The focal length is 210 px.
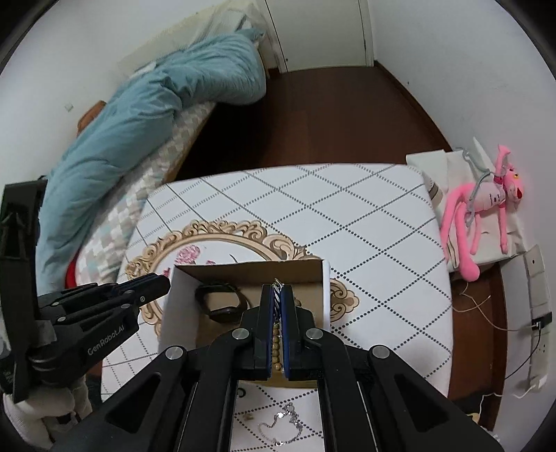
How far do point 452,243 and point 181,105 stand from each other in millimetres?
928

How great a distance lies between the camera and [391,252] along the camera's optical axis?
0.814ft

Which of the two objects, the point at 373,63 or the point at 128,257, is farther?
the point at 373,63

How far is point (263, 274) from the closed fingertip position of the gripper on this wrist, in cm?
10.9

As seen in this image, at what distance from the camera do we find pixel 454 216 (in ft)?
1.510

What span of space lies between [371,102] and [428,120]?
0.416m

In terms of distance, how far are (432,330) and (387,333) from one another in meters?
0.061

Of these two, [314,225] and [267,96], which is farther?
[267,96]

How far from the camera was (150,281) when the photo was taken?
16.2 cm

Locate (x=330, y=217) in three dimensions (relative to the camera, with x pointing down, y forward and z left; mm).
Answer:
(-27, 295, -76)

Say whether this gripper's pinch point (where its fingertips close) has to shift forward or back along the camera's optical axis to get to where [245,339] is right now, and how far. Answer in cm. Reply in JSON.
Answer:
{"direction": "back", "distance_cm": 5.5}

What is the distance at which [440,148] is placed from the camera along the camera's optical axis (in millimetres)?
817

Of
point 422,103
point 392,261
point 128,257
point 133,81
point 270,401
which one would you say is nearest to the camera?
point 270,401

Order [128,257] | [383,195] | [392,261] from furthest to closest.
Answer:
[128,257]
[383,195]
[392,261]

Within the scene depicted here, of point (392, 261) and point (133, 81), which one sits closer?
point (392, 261)

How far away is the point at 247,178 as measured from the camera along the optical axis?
1.217ft

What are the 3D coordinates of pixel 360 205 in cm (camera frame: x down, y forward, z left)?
(-4.4, 29.1, -12.1)

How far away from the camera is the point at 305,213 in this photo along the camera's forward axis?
0.307 meters

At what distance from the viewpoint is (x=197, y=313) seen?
0.870 ft

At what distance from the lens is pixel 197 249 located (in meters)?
0.326

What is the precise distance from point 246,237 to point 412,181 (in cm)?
28.0

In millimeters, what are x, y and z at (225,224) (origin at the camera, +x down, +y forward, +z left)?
(-18, 334, 82)

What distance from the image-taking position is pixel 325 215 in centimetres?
29.8

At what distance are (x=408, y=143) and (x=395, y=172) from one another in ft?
2.809

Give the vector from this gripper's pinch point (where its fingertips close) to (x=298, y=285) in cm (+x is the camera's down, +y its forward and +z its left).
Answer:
(2.4, 12.8, -2.6)

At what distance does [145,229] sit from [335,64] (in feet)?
6.994

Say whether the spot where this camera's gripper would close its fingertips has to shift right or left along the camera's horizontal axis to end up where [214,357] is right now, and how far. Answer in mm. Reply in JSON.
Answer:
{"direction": "left", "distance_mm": 23}
